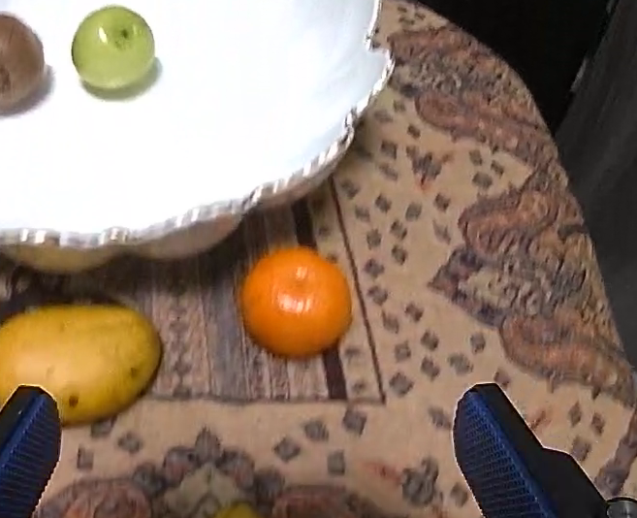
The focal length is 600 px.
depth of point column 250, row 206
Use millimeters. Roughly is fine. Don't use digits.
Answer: Two hundred thirty-one millimetres
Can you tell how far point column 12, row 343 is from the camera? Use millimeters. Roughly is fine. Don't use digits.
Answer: Two hundred eleven millimetres
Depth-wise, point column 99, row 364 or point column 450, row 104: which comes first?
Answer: Point column 99, row 364
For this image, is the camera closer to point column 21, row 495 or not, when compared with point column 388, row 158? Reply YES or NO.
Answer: YES
